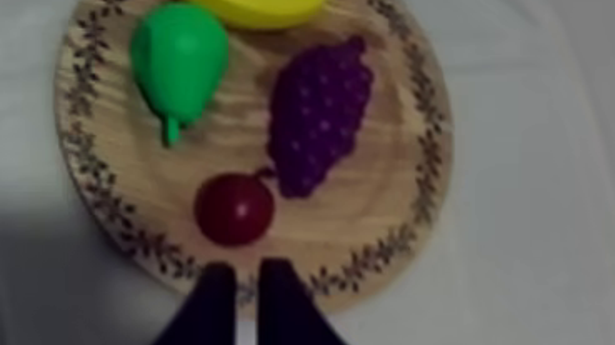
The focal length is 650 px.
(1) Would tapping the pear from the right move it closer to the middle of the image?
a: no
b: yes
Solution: a
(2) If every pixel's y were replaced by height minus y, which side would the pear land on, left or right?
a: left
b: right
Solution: a
